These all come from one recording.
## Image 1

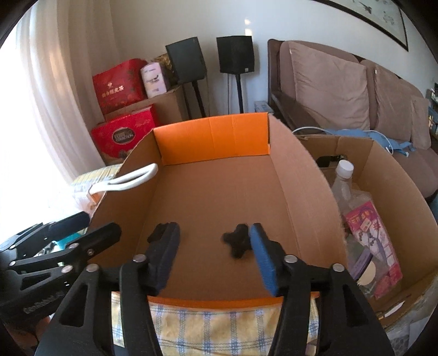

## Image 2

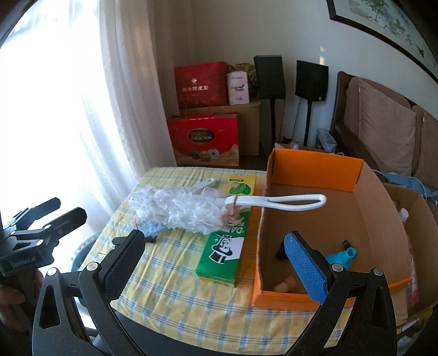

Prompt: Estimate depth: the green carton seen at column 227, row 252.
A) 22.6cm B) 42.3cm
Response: A)

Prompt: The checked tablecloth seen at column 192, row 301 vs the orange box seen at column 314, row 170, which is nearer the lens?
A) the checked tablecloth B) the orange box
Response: A)

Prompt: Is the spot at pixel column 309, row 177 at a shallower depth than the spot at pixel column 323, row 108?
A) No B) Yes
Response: B)

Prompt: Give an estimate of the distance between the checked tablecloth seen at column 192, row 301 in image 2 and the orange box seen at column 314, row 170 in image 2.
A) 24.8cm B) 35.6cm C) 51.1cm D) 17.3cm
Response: B)

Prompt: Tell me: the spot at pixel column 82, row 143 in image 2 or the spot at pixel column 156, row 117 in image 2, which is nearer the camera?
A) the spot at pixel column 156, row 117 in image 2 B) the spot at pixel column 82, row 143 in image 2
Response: B)

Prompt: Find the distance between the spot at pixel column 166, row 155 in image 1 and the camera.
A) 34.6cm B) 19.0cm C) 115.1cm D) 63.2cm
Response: A)

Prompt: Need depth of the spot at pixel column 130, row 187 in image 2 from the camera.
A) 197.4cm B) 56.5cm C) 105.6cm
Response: B)

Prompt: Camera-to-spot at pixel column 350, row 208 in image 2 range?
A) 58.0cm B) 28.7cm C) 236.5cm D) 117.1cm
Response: B)

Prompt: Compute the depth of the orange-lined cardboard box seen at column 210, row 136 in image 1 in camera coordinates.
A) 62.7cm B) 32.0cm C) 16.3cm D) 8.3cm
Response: B)

